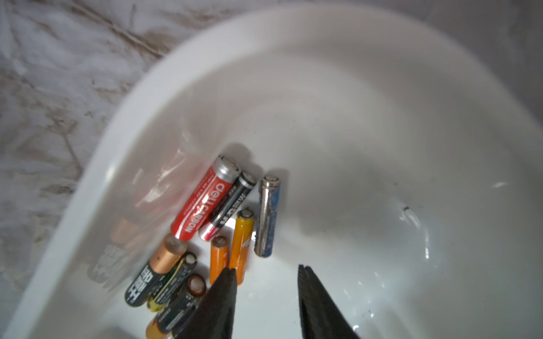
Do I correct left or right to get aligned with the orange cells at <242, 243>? left
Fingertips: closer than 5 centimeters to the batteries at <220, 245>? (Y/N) Y
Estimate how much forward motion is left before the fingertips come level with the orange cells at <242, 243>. 1.7 centimeters
